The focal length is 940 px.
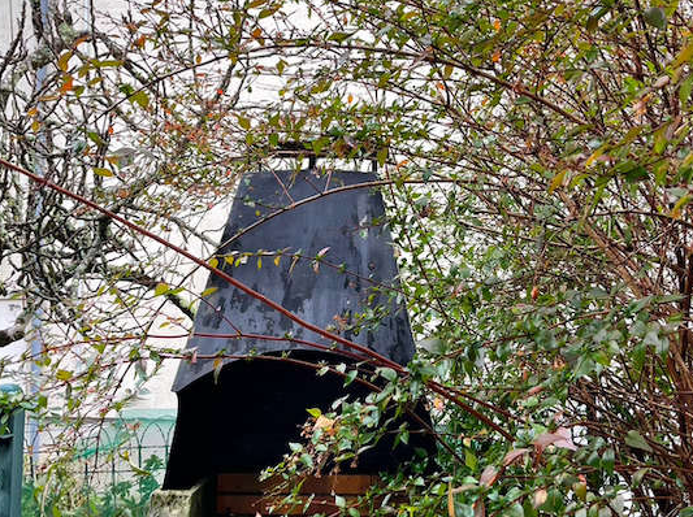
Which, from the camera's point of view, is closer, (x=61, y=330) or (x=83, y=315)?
(x=83, y=315)

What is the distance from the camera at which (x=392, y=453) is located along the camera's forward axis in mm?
3695

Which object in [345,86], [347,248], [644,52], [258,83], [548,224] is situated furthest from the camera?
[258,83]

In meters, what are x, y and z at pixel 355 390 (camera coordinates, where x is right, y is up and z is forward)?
(0.04, -0.52, 3.69)

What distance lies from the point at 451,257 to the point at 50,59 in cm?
221

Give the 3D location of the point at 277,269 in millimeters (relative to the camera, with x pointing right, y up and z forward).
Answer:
(-261, -42, 3572)

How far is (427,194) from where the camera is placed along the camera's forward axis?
3.10m

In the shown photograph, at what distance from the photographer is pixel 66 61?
2.01 metres

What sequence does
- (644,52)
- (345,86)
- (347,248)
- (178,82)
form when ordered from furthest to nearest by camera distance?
1. (178,82)
2. (347,248)
3. (345,86)
4. (644,52)

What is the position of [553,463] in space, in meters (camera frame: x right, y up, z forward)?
(0.35, -0.35, 1.59)

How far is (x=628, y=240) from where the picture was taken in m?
2.20

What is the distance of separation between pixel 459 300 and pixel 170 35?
3.51ft

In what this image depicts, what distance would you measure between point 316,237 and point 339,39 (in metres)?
1.59

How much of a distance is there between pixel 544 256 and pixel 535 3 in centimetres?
66

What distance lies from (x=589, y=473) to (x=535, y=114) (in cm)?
80

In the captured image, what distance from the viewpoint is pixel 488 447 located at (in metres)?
2.45

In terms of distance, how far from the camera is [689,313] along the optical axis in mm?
2003

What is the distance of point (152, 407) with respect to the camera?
6.92 meters

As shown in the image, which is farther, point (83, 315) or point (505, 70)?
point (83, 315)

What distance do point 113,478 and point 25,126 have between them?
273 centimetres

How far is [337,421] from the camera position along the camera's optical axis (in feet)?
6.51

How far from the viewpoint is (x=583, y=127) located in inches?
68.9

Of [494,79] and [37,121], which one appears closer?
[494,79]
